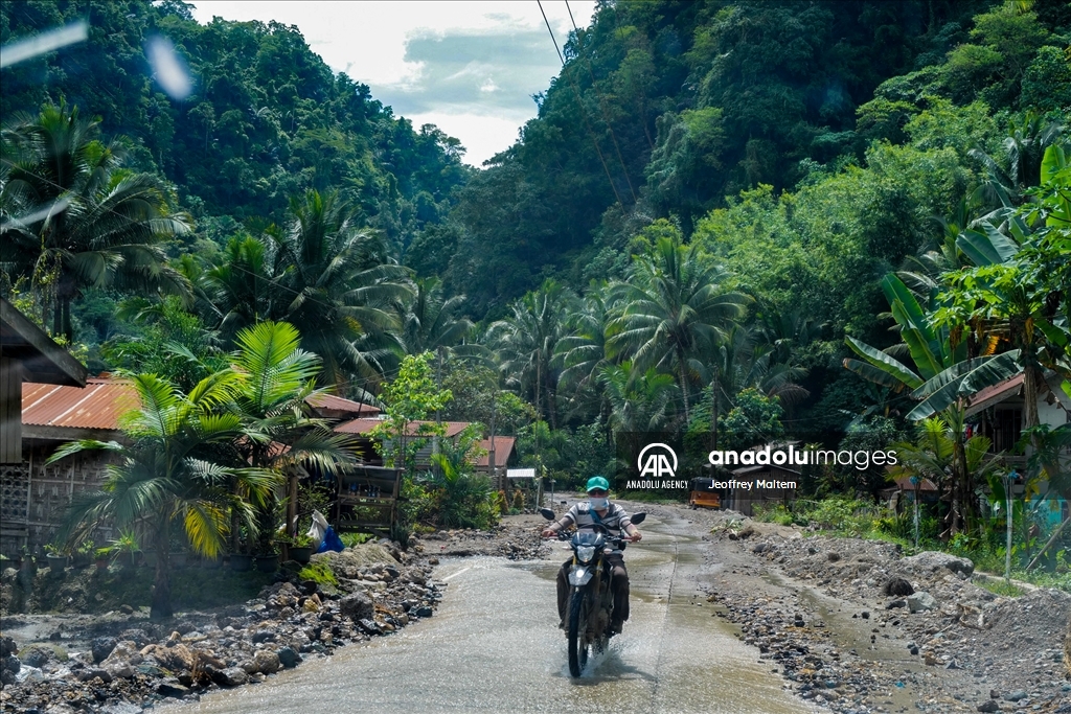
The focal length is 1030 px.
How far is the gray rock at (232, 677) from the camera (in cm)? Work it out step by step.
Edges: (211, 679), (249, 675)
Physical size ≈ 34.1 cm
Size in the image = √((249 − 211)² + (679 − 675)²) = 38 px
Depth = focal length × physical size ÷ size in the image = 1030 × 34.1 ÷ 38 = 924.3 cm
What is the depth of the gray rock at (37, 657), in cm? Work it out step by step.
Edges: (20, 652), (49, 659)
Physical size ≈ 28.7 cm
Size in the image = √((49 − 20)² + (659 − 652)²) = 30 px
Depth = focal length × physical size ÷ size in the image = 1030 × 28.7 ÷ 30 = 985.4 cm
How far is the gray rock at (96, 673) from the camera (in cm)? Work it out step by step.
Edges: (76, 675), (111, 676)
Physical size ≈ 30.5 cm
Size in the image = √((111 − 76)² + (676 − 675)²) = 35 px
Depth = focal length × physical size ÷ size in the image = 1030 × 30.5 ÷ 35 = 897.6 cm
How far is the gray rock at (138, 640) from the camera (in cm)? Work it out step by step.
Edges: (124, 630), (148, 643)
Physical size ≈ 28.5 cm
Size in the image = √((148 − 124)² + (643 − 630)²) = 27 px
Depth = focal length × physical size ÷ size in the image = 1030 × 28.5 ÷ 27 = 1087.2 cm
